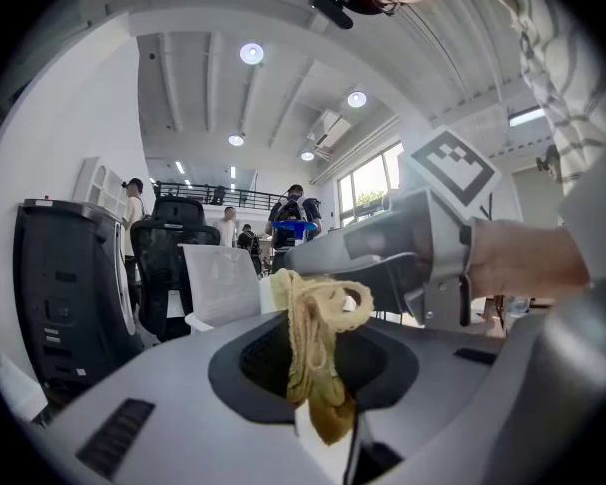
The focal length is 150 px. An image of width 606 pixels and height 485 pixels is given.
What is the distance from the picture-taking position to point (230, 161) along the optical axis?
5.317 m

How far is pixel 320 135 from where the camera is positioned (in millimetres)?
4384

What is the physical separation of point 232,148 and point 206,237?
624.5 cm

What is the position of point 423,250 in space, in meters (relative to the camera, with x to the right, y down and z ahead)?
(0.081, 0.006, 0.086)

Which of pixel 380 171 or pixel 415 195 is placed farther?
pixel 380 171

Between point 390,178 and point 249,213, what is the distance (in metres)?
5.034

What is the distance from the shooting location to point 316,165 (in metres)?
6.737

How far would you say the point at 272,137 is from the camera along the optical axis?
5.396 metres

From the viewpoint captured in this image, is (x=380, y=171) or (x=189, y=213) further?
(x=380, y=171)

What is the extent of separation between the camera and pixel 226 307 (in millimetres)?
725

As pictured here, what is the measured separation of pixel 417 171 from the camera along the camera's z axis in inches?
3.20

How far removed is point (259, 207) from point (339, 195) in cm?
341.5

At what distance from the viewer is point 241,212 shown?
5.388 meters

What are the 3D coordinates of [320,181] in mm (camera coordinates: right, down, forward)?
(817, -2865, 6753)

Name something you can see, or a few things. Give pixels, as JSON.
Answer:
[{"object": "cloth", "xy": [319, 351]}]

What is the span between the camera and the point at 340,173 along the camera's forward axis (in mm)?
5946

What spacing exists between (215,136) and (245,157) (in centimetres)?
154.6

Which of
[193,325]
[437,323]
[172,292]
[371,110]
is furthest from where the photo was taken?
[371,110]
